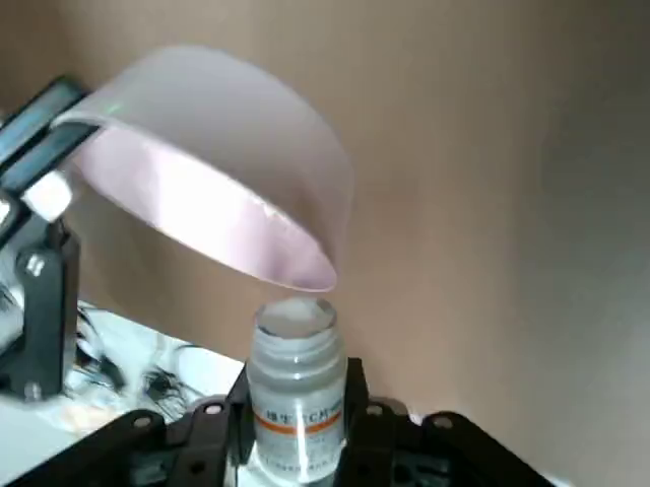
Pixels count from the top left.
Query: In this picture, how far from the camera is the spot at x=37, y=296, in centimeters? Use a full sentence.
Result: The spot at x=37, y=296 has a depth from the camera of 12.0 centimeters.
Query: does the camera sit more than 8 centimeters from the spot at x=305, y=160
True or false?
Result: true
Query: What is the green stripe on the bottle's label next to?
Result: The stripe on the bottle's label is orange, not green, and it runs just beneath a line of printed text.
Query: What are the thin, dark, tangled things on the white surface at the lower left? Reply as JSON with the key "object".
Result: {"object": "cables"}
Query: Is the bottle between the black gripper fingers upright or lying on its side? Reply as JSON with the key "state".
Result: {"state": "upright"}
Query: Estimate the true distance between the spot at x=329, y=221 and the vitamin bottle located at x=296, y=391. Measure in centimeters. Use a full sentence.
Result: As the crow flies, the spot at x=329, y=221 to the vitamin bottle located at x=296, y=391 is 5.3 centimeters.
Query: How far back from the lens is the vitamin bottle located at x=296, y=391, in centimeters? Use a full sentence.
Result: From where the picture was taken, the vitamin bottle located at x=296, y=391 is about 11.8 centimeters away.
